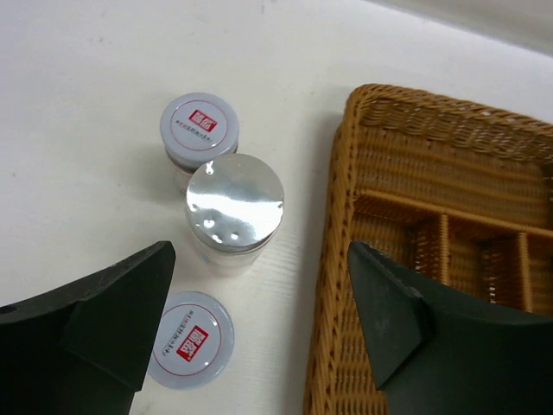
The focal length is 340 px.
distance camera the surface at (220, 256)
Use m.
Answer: Approx. 0.214 m
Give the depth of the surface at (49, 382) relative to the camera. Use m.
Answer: Approx. 0.070 m
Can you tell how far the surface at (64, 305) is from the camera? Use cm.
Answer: Approx. 7.8 cm
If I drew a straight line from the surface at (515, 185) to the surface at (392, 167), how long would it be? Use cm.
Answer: Approx. 15.5 cm
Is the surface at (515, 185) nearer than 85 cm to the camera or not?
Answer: Yes
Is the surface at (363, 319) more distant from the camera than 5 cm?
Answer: Yes
